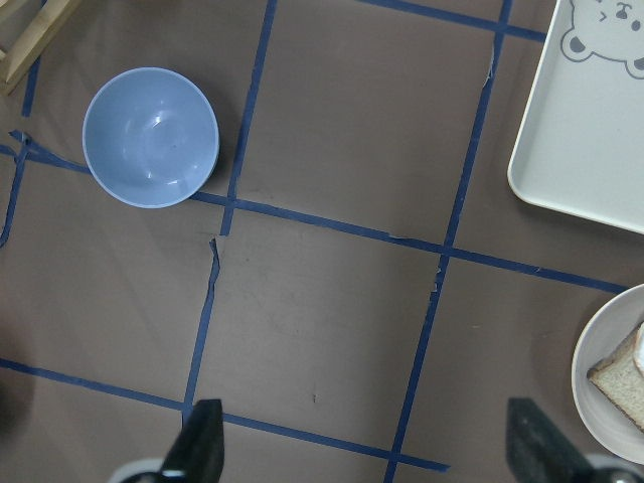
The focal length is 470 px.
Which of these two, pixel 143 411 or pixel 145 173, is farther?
pixel 143 411

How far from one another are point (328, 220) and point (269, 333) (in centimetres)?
14.2

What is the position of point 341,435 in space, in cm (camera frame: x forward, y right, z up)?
(52.4, 1.9, -21.5)

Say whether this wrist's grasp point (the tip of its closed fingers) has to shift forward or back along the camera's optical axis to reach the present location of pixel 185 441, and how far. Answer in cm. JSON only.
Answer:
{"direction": "back", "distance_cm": 4.0}

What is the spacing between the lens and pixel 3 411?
1.763ft

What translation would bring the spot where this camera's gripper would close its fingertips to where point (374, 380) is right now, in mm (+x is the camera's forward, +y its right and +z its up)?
(358, 43, -95)

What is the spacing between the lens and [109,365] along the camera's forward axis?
52.8cm

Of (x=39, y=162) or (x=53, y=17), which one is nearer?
(x=53, y=17)

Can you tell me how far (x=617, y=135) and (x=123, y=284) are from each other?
55.6 centimetres

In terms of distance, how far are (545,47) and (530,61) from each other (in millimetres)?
18

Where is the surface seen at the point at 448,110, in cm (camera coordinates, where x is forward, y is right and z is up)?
(49.4, 13.1, 14.1)

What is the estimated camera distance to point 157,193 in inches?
18.87

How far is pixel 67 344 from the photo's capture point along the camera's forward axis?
1.734 feet

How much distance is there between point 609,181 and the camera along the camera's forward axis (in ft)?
1.61

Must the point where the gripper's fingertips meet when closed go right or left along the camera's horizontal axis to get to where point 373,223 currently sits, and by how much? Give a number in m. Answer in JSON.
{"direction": "right", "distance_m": 0.041}

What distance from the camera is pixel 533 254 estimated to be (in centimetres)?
50.2

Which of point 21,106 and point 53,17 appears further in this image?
point 21,106

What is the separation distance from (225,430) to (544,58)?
0.53 meters

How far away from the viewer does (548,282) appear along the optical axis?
503 millimetres

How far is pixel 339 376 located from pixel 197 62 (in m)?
0.38

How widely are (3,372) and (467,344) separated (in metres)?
0.53

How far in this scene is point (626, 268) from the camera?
49.9 centimetres

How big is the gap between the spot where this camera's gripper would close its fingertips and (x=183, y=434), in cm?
6.2

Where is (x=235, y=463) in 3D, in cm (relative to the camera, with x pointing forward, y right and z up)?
(53.1, -10.1, -25.1)

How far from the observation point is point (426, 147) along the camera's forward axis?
1.632 feet
